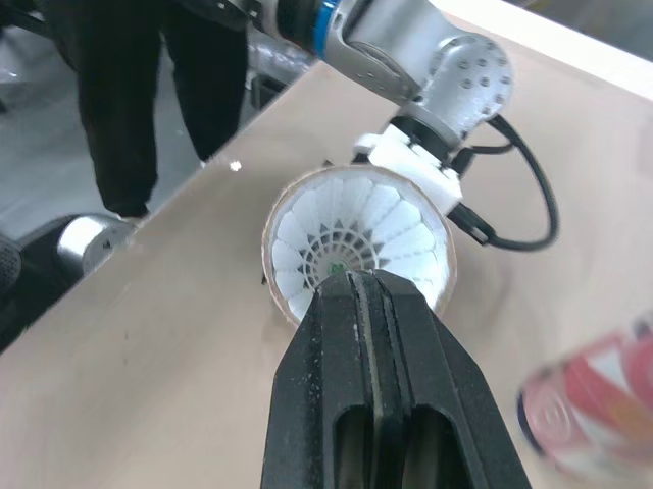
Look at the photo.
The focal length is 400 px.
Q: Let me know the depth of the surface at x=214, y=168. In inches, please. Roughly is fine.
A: 13in
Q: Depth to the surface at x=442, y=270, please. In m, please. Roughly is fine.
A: 0.18m
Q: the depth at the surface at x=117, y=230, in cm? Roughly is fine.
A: 40cm
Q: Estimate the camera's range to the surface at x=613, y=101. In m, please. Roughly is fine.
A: 0.46m
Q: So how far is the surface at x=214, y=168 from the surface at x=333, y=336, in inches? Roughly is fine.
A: 11in
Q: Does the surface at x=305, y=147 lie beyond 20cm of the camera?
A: yes
